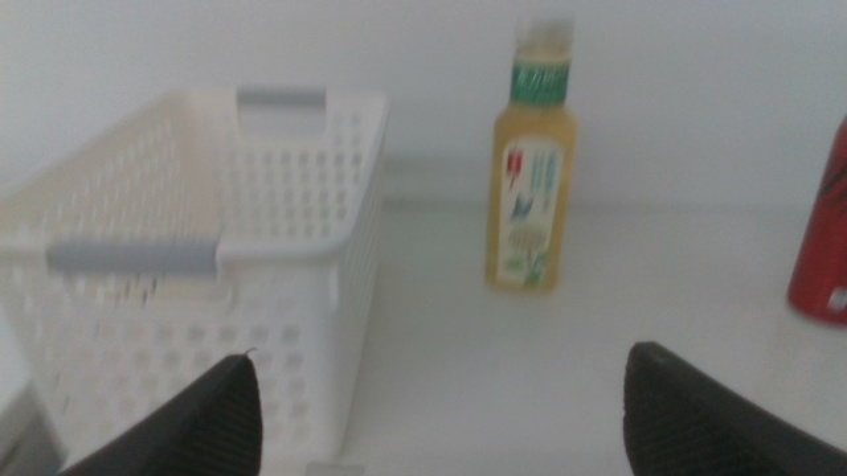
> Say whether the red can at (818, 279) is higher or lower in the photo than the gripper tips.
higher
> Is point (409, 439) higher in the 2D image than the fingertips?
no
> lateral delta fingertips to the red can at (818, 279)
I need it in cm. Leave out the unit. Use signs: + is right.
+28.2
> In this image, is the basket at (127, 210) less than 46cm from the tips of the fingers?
yes
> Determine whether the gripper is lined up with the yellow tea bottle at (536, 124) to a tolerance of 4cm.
no
